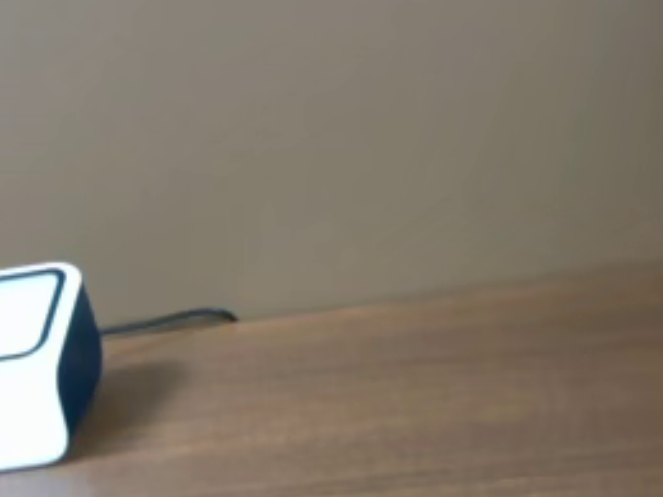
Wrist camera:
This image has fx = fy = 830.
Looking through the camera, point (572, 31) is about 55.5 centimeters away.
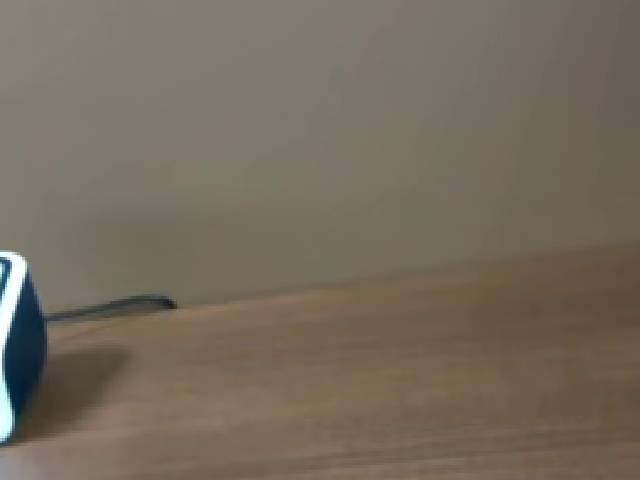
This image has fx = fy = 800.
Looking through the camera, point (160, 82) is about 57.4 centimeters away.
